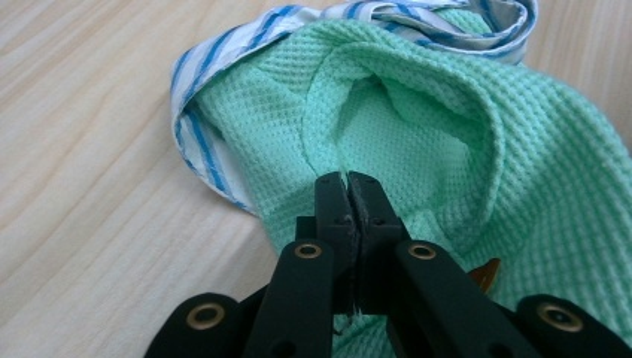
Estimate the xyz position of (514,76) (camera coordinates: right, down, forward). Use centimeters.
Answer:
(5.1, -2.6, 8.3)

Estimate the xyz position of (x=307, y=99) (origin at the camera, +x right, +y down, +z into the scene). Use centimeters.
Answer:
(-0.3, -2.5, 10.2)

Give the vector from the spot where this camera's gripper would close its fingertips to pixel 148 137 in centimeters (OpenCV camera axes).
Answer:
(-7.4, -2.3, 1.1)

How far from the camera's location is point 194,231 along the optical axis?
11.3cm

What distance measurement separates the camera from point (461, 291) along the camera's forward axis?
5.8 centimetres

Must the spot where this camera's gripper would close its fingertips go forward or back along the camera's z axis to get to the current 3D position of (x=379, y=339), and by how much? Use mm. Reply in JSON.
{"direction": "back", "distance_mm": 29}

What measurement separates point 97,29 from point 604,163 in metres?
0.18

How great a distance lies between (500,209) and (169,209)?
106 millimetres

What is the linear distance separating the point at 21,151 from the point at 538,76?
170mm

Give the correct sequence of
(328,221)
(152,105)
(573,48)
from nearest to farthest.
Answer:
1. (328,221)
2. (152,105)
3. (573,48)

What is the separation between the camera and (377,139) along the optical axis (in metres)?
0.11

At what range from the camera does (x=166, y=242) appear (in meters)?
0.11

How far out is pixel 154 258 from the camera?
0.11 m

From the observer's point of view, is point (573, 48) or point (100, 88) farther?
point (573, 48)

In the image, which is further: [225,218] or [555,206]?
[225,218]

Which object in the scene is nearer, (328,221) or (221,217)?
(328,221)

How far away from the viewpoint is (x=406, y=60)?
9.2 centimetres

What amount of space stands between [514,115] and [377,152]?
41 mm

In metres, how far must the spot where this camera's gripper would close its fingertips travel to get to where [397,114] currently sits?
0.04

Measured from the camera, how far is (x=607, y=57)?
15.9 cm

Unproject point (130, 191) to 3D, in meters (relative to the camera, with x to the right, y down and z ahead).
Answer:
(-0.067, 0.005, 0.116)

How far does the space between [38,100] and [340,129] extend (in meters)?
0.12

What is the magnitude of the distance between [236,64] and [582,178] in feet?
0.31

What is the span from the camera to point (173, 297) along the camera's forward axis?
10.5 cm

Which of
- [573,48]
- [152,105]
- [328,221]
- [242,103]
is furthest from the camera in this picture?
[573,48]

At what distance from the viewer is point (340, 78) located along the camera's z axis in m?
0.10

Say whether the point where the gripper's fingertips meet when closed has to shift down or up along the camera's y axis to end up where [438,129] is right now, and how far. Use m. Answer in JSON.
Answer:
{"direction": "up", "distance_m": 0.023}
